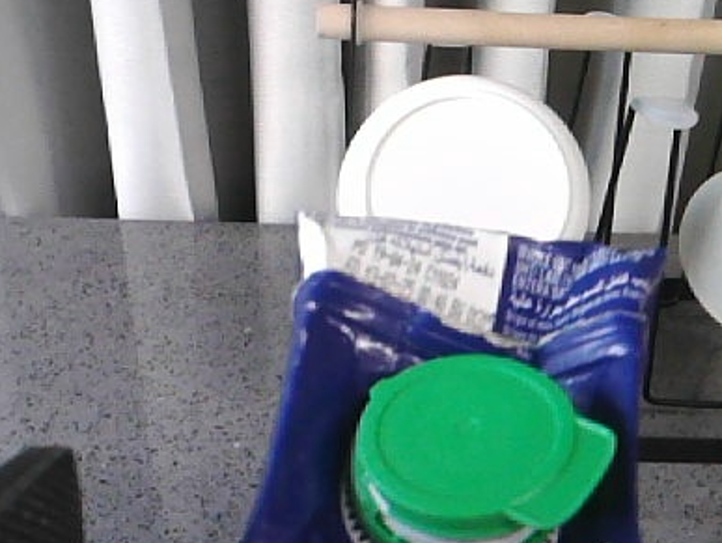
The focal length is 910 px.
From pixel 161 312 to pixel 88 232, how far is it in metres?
0.098

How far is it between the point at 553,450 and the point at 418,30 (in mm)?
262

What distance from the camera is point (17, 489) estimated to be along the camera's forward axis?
87 millimetres

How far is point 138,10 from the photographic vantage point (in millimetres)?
486

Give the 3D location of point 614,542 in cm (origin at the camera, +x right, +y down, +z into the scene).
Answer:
(3.3, 3.5, 11.8)

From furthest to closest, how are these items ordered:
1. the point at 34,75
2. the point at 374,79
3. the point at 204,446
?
the point at 34,75 → the point at 374,79 → the point at 204,446

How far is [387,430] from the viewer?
126 mm

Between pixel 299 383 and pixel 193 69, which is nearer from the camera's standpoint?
pixel 299 383

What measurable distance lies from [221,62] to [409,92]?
0.246m

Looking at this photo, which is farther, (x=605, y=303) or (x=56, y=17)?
(x=56, y=17)

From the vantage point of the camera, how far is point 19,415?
415 mm

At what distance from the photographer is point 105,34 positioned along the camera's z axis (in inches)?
19.66

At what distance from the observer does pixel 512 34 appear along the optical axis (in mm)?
350

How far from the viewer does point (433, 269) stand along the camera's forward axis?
154mm

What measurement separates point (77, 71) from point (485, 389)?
471mm

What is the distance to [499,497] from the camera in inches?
4.49

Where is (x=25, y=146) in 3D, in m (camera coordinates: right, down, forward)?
(-0.192, -0.072, 0.549)

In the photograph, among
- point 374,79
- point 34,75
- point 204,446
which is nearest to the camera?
point 204,446

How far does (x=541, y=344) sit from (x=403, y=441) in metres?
0.035

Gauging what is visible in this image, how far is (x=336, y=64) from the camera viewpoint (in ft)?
1.632

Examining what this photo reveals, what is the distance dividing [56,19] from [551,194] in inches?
13.55

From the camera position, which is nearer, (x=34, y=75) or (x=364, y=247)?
(x=364, y=247)

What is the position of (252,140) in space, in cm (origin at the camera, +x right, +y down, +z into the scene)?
(-6.5, -7.9, 55.9)
